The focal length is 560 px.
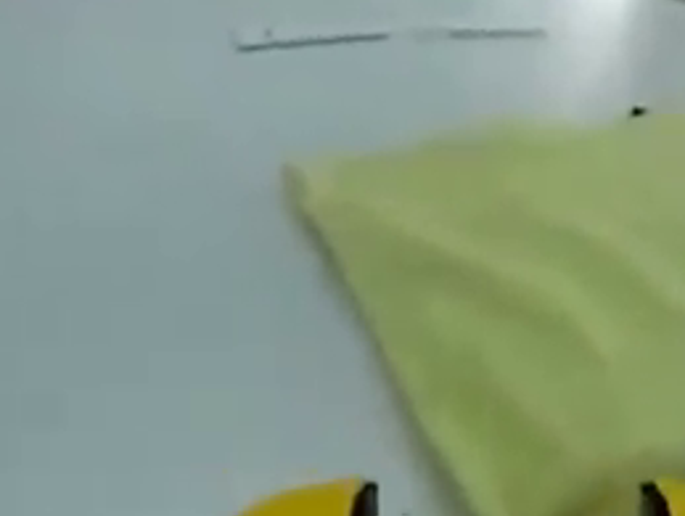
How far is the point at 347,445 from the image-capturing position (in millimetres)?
160

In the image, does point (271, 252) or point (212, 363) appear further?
point (271, 252)

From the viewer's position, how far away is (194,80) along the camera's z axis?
376 millimetres

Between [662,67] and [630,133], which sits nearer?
[630,133]

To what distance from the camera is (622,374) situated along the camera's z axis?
0.565ft

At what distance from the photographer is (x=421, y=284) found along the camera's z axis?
20.8cm

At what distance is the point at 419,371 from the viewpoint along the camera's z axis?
6.97 inches

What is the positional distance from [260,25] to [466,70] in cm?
20.0

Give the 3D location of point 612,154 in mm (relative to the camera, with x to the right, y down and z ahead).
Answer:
(150, -59, 287)

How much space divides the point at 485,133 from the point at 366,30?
0.680 feet

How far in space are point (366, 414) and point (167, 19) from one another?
0.48 meters

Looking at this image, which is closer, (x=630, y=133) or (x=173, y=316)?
(x=173, y=316)

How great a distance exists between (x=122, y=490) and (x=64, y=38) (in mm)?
489

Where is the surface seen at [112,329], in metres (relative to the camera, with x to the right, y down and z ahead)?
(-0.088, 0.026, 0.198)

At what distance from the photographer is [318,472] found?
15.4 cm

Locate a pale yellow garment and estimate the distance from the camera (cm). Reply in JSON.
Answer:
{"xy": [620, 289], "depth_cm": 20.5}

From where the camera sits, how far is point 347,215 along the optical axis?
24.1 cm

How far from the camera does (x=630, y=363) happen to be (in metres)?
0.18
